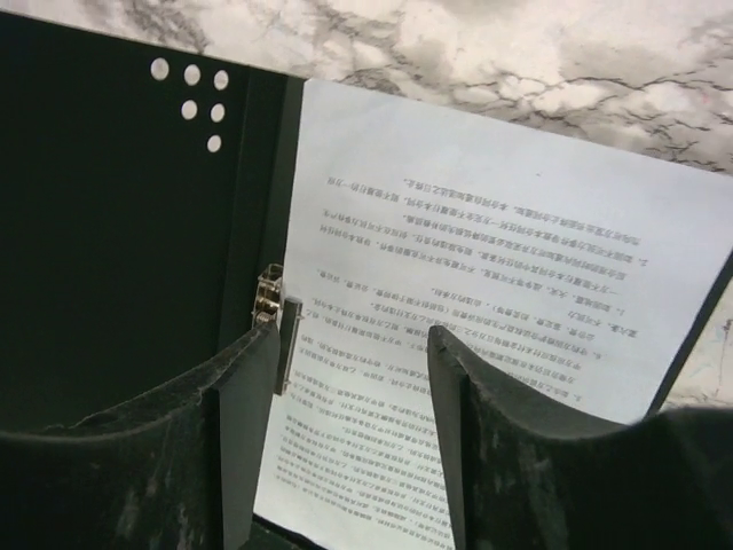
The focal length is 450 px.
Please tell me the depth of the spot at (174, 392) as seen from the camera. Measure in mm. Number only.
91
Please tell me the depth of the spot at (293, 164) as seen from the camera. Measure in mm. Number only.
241
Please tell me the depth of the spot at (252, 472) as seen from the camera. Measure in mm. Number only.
120
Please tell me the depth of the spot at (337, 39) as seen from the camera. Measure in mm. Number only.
265
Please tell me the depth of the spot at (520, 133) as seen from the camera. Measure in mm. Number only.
236
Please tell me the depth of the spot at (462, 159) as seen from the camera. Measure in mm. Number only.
238
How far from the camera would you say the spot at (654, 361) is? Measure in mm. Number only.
246
